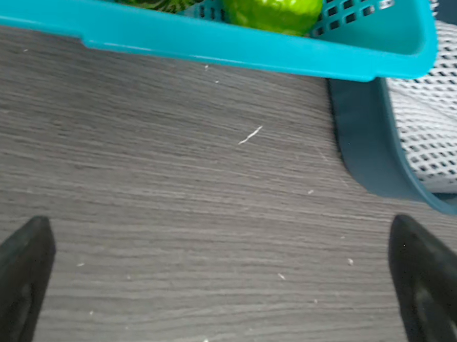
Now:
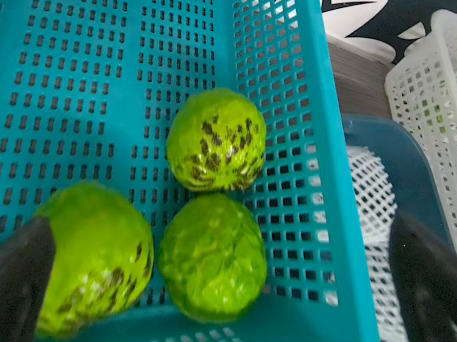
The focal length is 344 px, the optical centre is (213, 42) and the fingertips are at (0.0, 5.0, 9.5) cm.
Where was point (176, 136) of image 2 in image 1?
out of view
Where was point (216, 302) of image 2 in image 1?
out of view
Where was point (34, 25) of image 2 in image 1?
out of view
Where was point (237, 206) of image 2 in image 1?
out of view
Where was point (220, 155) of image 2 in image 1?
out of view
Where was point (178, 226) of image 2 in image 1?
out of view
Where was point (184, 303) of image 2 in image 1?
[250, 14]
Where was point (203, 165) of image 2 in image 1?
out of view
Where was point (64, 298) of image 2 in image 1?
out of view
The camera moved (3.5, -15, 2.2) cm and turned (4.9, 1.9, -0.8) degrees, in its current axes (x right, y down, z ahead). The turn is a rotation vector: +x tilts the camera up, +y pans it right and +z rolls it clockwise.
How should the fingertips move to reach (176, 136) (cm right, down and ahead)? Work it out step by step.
In image 1: out of view, so can't triangulate
Depth ≈ 24.6 cm
Right of the camera ≈ -2.7 cm
Down from the camera ≈ 6.3 cm
Offset = (right, down, depth) - fingertips = (-2.7, 6.3, 24.6) - (0.0, 5.0, 9.5) = (-2.7, 1.3, 15.1) cm
Is that point where the fingertips would close? no
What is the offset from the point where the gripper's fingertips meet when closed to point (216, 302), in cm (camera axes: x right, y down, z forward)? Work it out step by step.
In image 1: out of view, so can't triangulate
Depth ≈ 20.0 cm
Right of the camera ≈ 0.2 cm
Down from the camera ≈ 14.2 cm
Offset = (right, down, depth) - fingertips = (0.2, 14.2, 20.0) - (0.0, 5.0, 9.5) = (0.2, 9.2, 10.5) cm
Is that point where the fingertips would close? no
